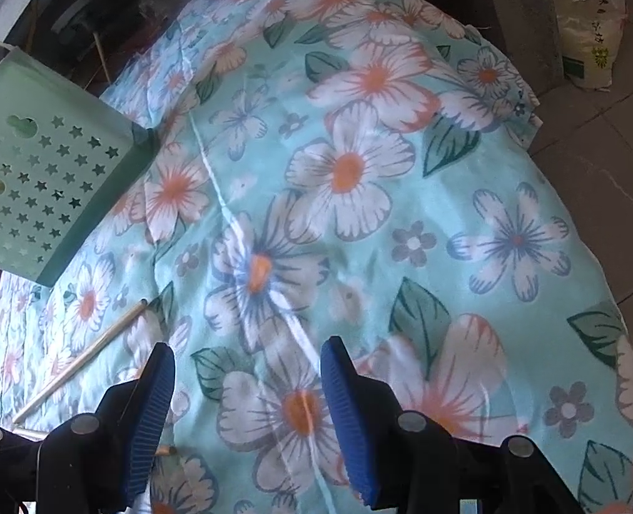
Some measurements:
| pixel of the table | [353, 261] |
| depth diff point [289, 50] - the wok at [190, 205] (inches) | Not in frame. |
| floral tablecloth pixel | [374, 219] |
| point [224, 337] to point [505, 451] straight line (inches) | 5 |
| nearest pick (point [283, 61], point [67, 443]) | point [67, 443] |
